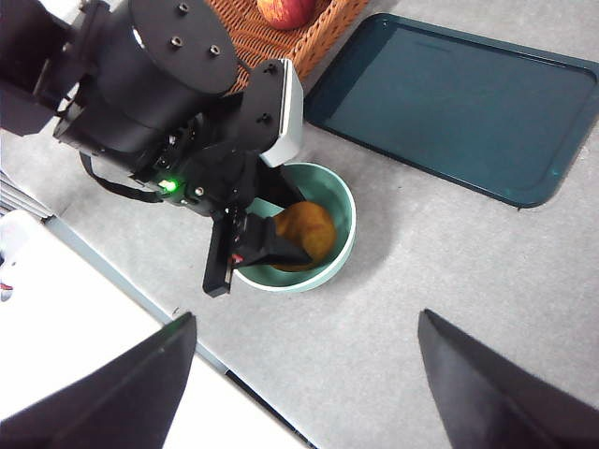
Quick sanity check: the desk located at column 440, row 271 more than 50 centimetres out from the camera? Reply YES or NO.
NO.
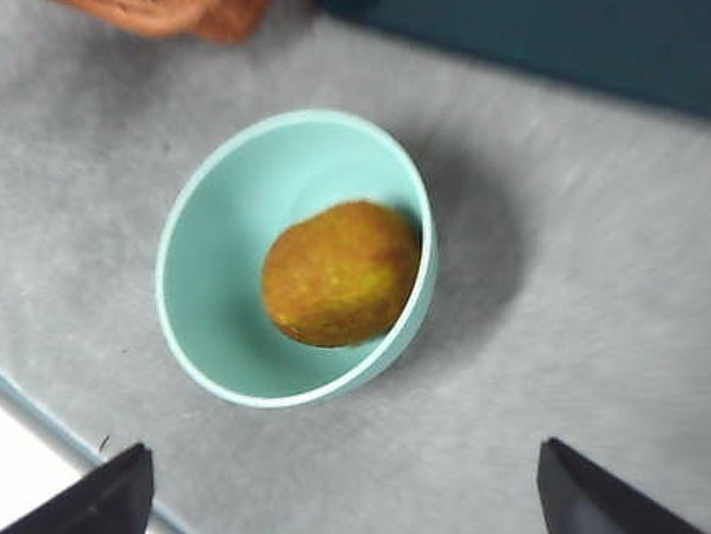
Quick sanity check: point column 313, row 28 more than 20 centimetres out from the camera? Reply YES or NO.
YES.
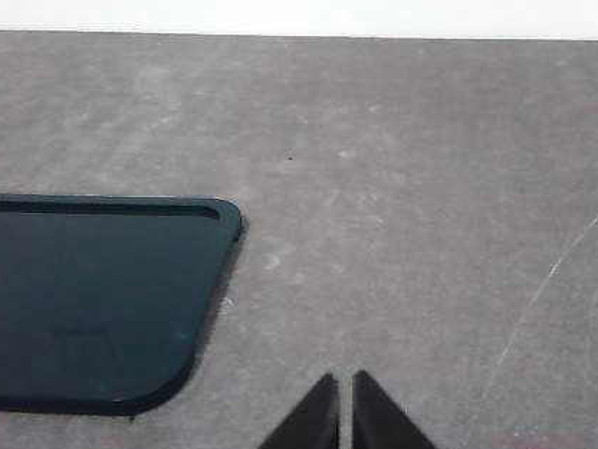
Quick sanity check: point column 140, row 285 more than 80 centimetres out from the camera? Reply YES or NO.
NO.
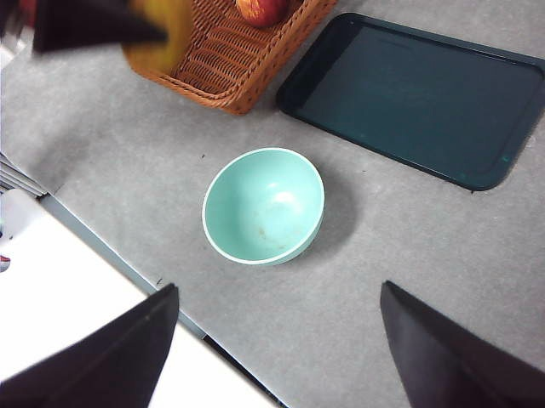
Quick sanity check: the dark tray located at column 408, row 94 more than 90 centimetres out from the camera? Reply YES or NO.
NO.
